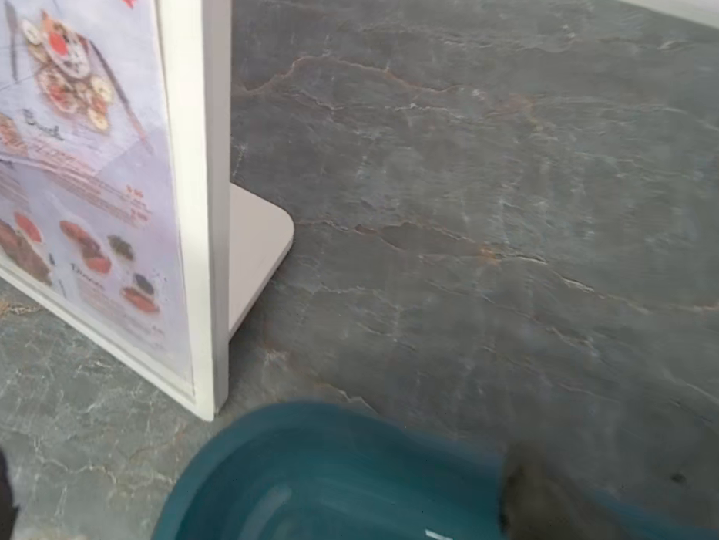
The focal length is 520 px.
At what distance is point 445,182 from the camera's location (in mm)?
308

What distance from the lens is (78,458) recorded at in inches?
9.34

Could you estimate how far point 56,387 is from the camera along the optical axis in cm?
24.7

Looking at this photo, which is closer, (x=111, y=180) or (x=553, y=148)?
(x=111, y=180)

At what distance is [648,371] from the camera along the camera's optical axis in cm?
27.9

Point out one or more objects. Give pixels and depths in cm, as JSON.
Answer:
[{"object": "bench", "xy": [550, 177], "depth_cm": 31.4}]

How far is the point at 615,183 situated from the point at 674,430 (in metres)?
0.117

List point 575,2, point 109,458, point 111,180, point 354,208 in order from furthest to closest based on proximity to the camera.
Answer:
1. point 575,2
2. point 354,208
3. point 109,458
4. point 111,180

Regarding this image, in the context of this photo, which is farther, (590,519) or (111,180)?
(111,180)

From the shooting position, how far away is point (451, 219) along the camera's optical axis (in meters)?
0.300

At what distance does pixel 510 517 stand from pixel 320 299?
177 mm

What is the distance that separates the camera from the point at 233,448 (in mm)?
188

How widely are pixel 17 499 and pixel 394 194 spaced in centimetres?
23.7

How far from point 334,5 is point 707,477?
12.30 inches

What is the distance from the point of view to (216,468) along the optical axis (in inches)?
7.38

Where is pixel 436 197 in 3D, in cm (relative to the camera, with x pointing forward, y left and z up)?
(30.4, -4.1, 4.0)

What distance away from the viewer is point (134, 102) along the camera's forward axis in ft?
0.404

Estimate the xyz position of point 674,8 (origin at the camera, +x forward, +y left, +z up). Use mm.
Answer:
(368, -203, 162)
